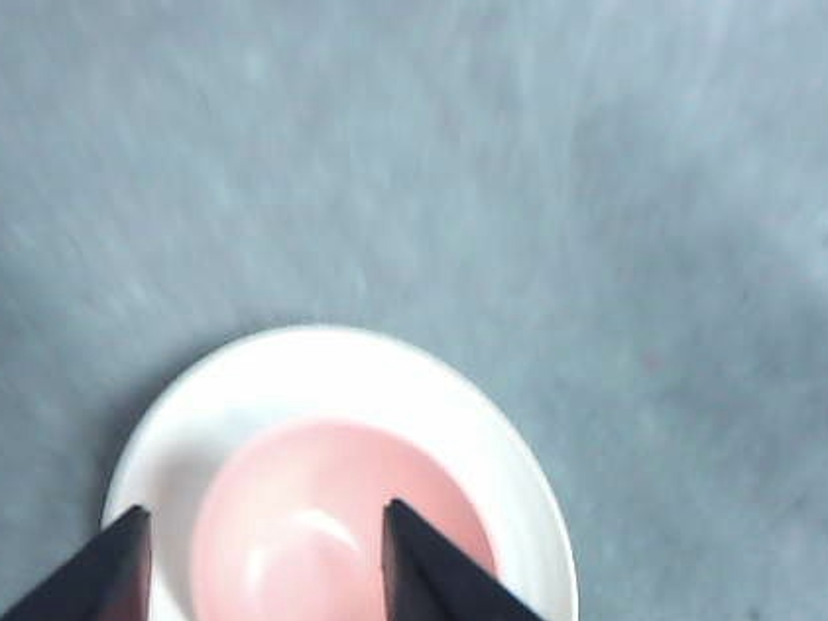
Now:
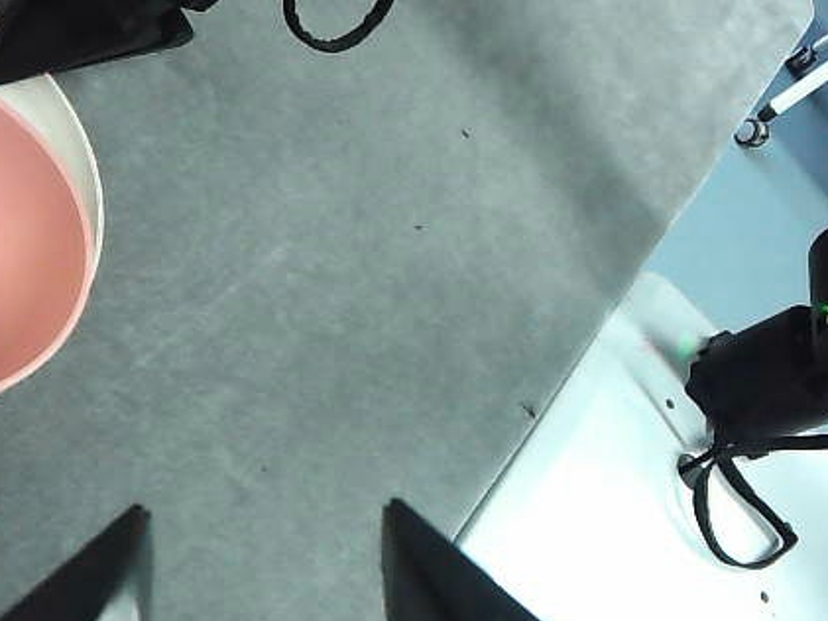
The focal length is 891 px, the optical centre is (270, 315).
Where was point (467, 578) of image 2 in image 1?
on the gripper
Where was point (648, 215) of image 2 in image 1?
out of view
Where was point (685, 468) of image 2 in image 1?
out of view
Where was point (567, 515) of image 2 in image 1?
out of view
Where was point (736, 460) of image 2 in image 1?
out of view
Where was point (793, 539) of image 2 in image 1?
out of view
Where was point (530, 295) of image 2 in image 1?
out of view
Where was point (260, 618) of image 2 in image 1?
out of view
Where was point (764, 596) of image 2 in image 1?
out of view
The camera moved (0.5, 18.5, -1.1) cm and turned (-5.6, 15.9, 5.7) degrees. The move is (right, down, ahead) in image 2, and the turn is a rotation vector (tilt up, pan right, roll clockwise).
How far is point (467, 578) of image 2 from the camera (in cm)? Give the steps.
Match in image 1: it moves with the camera, so can't triangulate
Depth by eye ~ 9.7 cm
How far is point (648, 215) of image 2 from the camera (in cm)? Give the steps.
Match in image 1: out of view, so can't triangulate
Depth by eye ~ 55.5 cm
